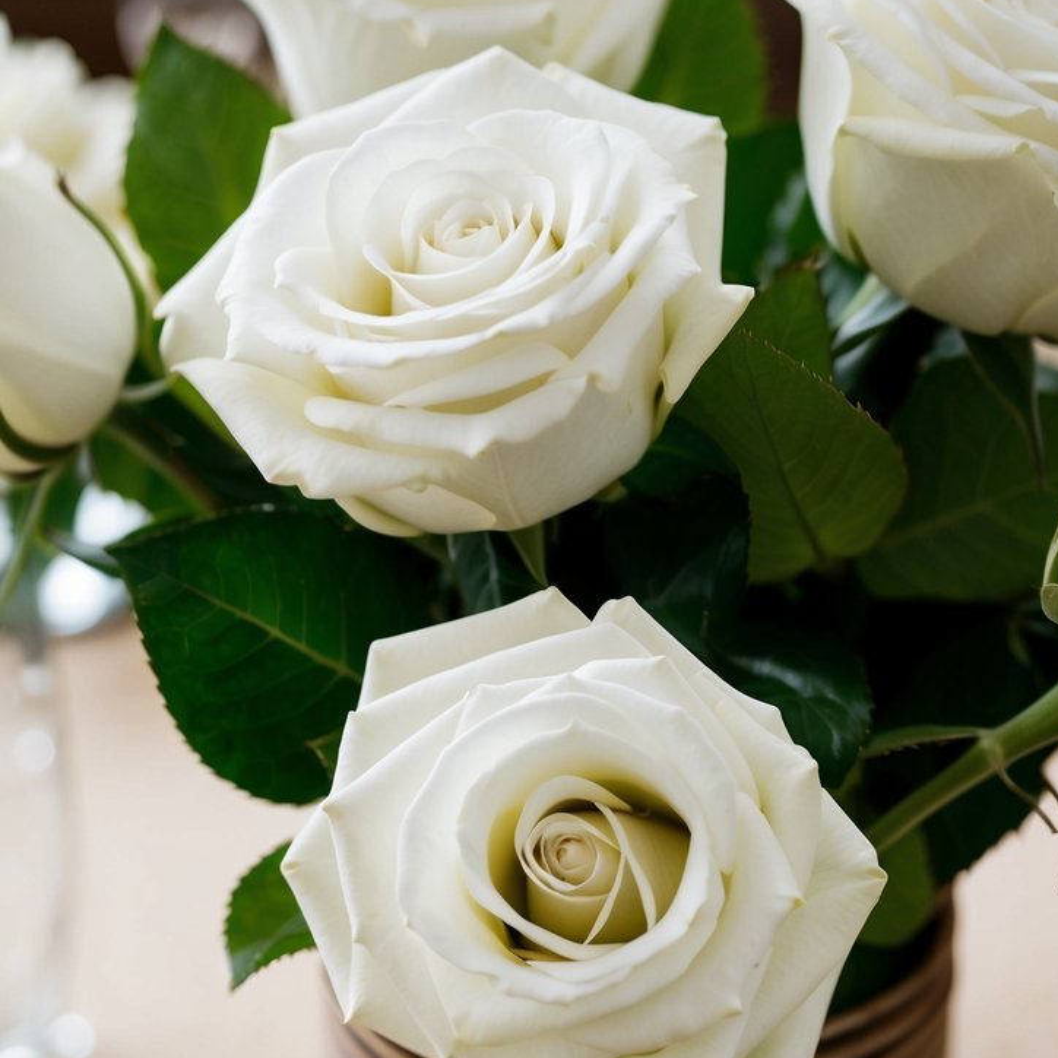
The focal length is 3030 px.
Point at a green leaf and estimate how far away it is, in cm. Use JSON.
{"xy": [266, 634], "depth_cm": 53.2}
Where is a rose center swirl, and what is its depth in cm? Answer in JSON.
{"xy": [599, 871], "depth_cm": 46.3}
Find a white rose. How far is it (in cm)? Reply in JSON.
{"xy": [582, 878], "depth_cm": 46.7}
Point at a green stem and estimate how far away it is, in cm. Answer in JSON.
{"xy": [995, 753], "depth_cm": 51.1}
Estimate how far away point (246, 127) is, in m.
0.580
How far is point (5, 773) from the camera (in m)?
0.677
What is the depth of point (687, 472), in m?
0.547
